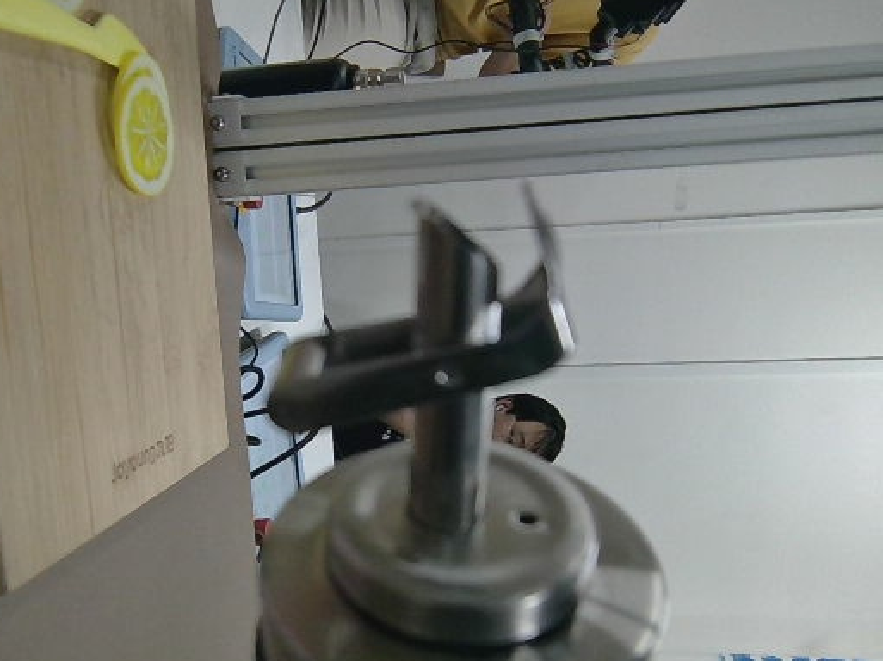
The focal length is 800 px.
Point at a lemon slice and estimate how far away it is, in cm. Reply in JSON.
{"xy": [140, 100], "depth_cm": 38.7}
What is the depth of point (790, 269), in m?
2.240
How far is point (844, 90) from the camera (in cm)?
45.8
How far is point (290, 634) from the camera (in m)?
0.167
